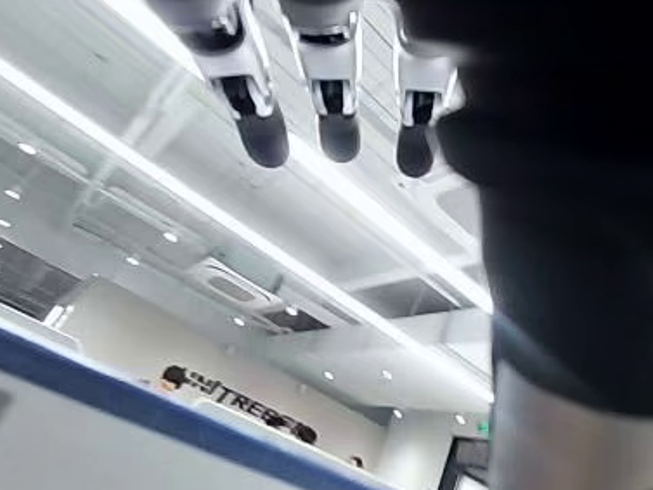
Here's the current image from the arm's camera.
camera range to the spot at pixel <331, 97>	6.7 inches
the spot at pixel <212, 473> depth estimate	5.4 inches
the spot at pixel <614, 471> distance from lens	2.7 inches
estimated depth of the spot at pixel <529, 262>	2.3 inches
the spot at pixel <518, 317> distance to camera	2.5 inches
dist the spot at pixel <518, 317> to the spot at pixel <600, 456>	1.0 inches
